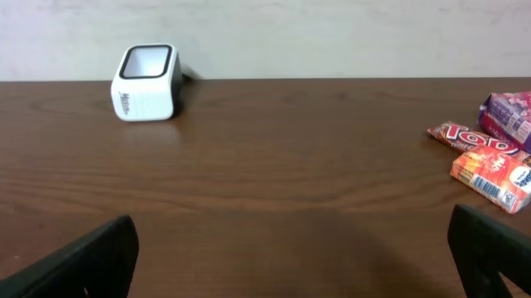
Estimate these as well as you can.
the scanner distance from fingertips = 0.411 m.
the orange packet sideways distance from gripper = Right 0.221 m.
